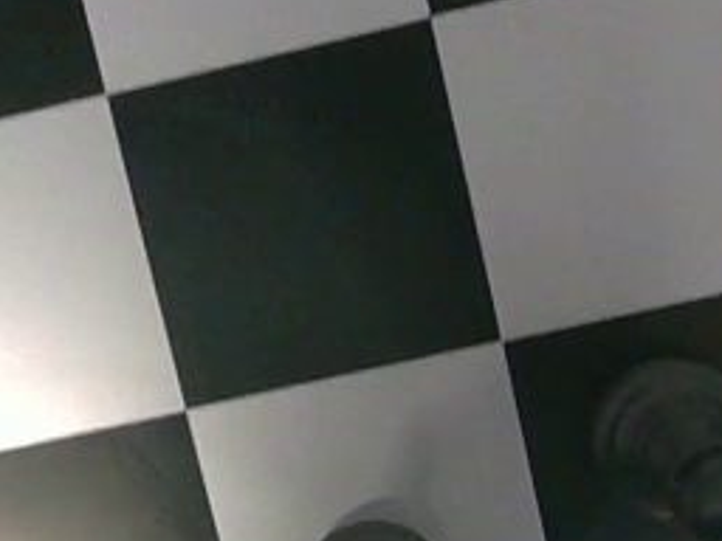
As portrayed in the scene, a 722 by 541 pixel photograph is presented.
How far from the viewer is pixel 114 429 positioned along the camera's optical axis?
10.8 cm

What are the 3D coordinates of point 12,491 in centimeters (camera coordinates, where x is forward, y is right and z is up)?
(11.0, -3.5, -2.2)

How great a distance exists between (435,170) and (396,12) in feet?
0.050

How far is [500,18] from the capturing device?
0.103m

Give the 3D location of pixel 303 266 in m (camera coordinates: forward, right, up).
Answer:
(0.106, -0.006, 0.000)

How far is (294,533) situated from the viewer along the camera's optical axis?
0.109 metres

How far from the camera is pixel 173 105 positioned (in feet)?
0.342

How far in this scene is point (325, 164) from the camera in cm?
10.5

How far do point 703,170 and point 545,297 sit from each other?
0.062 ft

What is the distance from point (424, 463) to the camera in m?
0.108

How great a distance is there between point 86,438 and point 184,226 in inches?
0.92

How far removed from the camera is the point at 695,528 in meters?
0.087

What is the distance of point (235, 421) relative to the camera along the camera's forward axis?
0.108m

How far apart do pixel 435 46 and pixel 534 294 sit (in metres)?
0.025

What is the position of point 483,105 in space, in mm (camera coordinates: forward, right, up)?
(104, 11, 15)

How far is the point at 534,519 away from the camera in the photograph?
10.8cm

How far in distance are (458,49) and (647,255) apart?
1.04 inches

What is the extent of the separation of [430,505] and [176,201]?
1.52 inches
